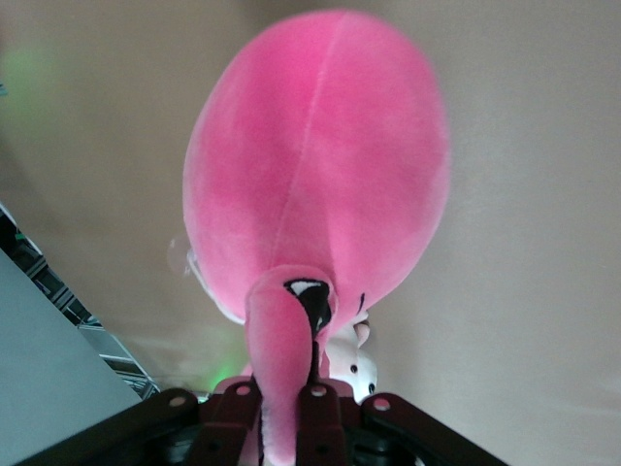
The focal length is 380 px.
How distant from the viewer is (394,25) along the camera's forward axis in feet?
1.14

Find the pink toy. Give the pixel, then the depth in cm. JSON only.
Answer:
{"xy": [320, 165], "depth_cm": 16.1}

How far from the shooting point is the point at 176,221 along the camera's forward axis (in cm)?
60.2

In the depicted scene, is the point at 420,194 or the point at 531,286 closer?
the point at 420,194

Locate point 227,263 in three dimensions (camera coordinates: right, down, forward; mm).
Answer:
(-37, 11, 162)

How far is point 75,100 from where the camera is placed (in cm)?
49.2

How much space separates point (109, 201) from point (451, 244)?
0.54 metres

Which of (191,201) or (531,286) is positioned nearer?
(191,201)

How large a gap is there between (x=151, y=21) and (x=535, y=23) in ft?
1.23

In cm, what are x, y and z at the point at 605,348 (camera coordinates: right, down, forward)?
(44.6, 16.9, 56.9)

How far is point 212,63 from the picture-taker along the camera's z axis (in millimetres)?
413

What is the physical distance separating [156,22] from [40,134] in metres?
0.29

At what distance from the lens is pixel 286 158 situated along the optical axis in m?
0.16

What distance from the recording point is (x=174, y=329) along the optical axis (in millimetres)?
859

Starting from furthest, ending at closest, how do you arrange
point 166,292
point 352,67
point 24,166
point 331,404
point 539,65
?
1. point 166,292
2. point 24,166
3. point 539,65
4. point 352,67
5. point 331,404

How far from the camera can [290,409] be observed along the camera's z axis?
115 millimetres

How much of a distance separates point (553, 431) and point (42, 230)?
3.583 feet

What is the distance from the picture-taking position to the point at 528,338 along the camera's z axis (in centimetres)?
59.5
